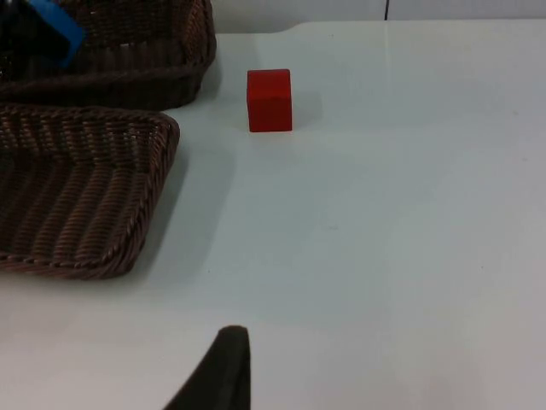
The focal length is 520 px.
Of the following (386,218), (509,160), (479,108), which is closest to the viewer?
(386,218)

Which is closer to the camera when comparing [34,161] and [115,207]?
[115,207]

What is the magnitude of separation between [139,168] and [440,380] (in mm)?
349

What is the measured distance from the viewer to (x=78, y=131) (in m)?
0.54

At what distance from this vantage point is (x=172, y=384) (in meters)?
0.41

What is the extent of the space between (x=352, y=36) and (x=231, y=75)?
177 millimetres

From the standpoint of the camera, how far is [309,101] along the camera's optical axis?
623mm

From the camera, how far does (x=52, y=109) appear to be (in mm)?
534

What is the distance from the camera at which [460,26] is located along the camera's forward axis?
705 millimetres

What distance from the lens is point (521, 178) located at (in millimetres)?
525

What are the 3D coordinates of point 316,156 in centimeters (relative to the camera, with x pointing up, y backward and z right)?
(6.8, -56.2, 4.8)

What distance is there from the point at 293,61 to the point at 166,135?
0.828ft

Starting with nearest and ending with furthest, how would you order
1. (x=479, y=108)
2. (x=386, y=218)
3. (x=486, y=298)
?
(x=486, y=298)
(x=386, y=218)
(x=479, y=108)

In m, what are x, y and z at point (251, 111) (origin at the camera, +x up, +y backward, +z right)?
(0.118, -0.569, -0.023)

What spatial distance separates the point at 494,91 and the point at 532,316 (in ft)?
0.98

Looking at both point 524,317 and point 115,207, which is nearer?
point 524,317

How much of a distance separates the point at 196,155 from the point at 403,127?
0.765 feet

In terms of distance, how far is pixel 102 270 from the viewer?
0.42 metres

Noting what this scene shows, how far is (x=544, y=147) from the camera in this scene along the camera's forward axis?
0.55 m

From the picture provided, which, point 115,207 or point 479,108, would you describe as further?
point 479,108

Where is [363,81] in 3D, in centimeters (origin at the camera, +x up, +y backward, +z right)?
(17.0, -64.2, 11.2)

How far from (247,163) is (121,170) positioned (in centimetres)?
13.2

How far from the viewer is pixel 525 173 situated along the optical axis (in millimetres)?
528
